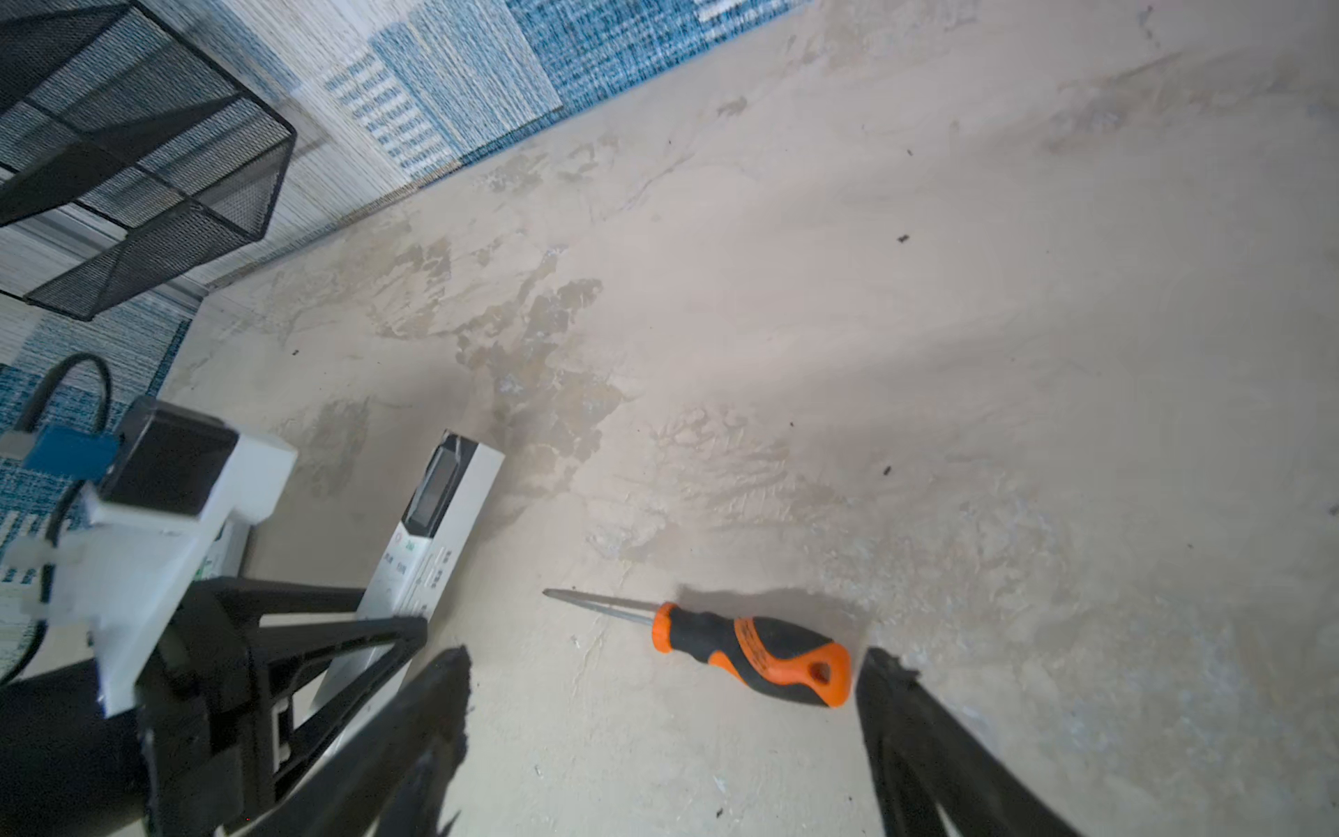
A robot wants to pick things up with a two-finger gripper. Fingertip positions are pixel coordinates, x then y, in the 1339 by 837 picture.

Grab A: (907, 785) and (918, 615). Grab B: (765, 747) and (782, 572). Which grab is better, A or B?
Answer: B

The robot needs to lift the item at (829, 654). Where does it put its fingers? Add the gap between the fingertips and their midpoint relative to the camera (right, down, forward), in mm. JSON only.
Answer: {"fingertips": [[739, 714], [758, 585]], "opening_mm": 47, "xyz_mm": [36, 91, 196]}

